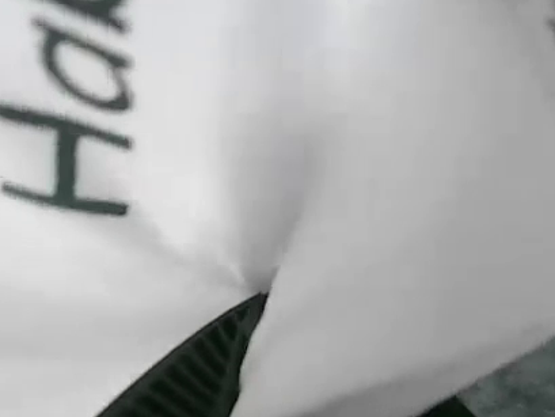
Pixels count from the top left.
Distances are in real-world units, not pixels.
- Distance (point (447, 387), point (200, 368)): 1.7 inches
- real distance point (200, 414) to point (206, 357): 0.6 inches
- range to point (481, 381): 5.2 inches
- farthest of point (521, 381) and point (200, 368): point (521, 381)
- sensor-to-point (447, 387) distance: 4.1 inches
